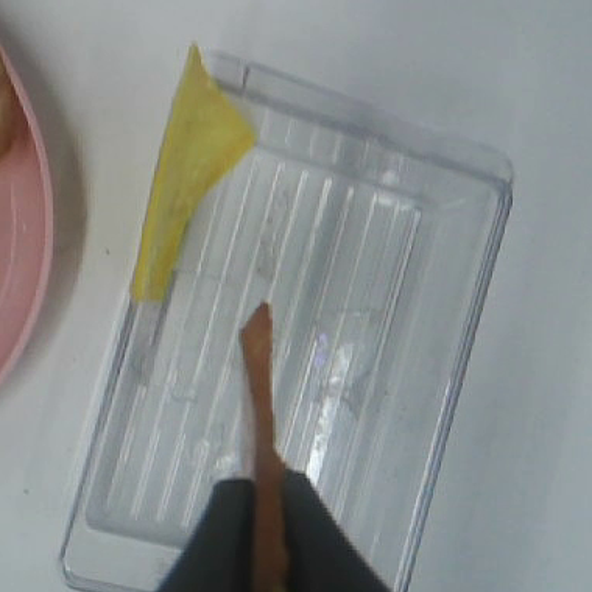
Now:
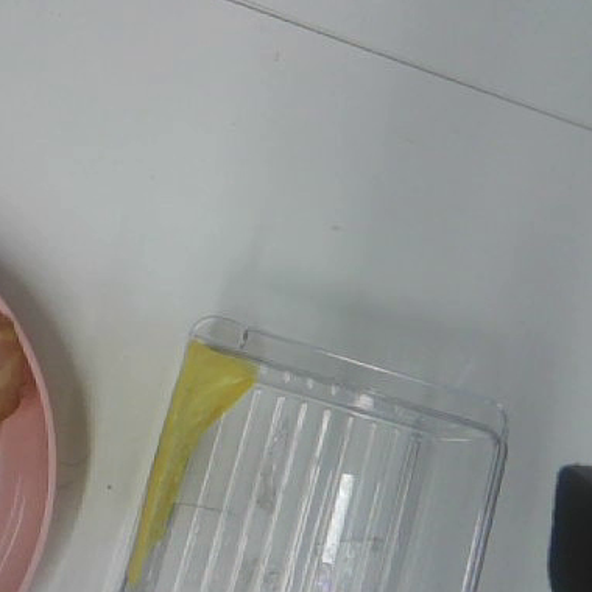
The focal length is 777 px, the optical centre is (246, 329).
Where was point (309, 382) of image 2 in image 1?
[311, 143]
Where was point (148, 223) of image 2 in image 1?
out of view
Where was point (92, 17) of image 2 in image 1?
out of view
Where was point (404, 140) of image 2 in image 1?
out of view
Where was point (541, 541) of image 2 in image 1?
[537, 316]
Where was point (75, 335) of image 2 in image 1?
[66, 91]
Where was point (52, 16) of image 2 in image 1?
out of view
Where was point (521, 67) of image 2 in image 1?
out of view
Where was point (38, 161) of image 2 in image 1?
out of view
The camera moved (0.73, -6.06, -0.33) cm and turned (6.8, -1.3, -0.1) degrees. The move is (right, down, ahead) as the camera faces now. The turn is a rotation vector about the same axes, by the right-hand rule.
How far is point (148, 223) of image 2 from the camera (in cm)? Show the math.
Same point in image 1: out of view, so can't triangulate
Depth by eye ≈ 33.9 cm
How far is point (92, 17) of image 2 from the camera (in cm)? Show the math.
Same point in image 1: out of view, so can't triangulate
Depth by eye ≈ 33.9 cm
